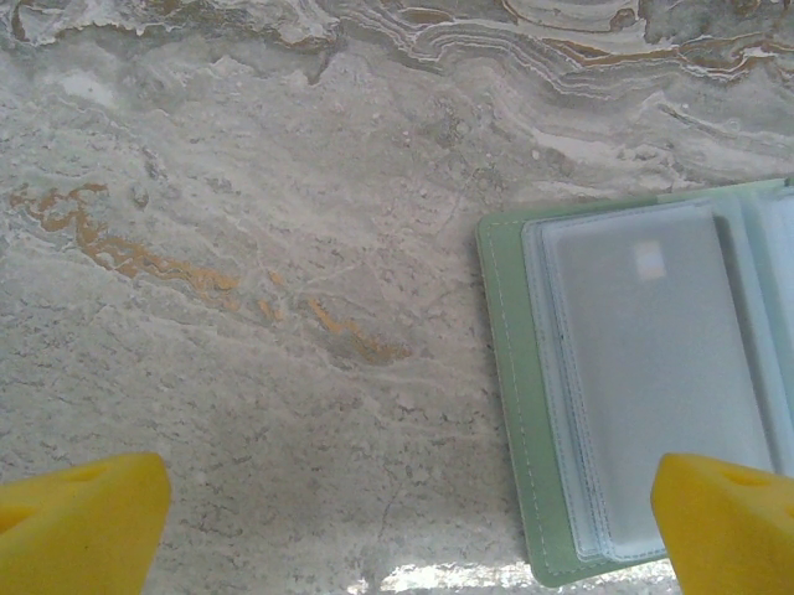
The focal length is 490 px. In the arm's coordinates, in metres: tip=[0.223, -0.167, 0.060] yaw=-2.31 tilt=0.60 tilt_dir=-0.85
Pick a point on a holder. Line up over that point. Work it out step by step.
Holder: pixel (645, 384)
Spot straight below the gripper: (397, 445)
Error right in the image ≈ 0.069 m
Error up in the image ≈ 0.017 m
Image right, in the arm's axes = (cos(yaw), sin(yaw)) = (cos(-2.31), sin(-2.31)) = (-0.674, -0.739)
Image up, in the arm's axes = (-sin(yaw), cos(yaw)) = (0.739, -0.674)
Move = error right * image right + error up * image up = 0.069 * (-0.674, -0.739) + 0.017 * (0.739, -0.674) = (-0.034, -0.062) m
Goal = tip + move = (0.223, -0.167) + (-0.034, -0.062) = (0.189, -0.229) m
Length of the move = sqrt((-0.034)^2 + (-0.062)^2) = 0.071 m
Lined up before the move (within 0.02 m)? 0.071 >= 0.02, so no
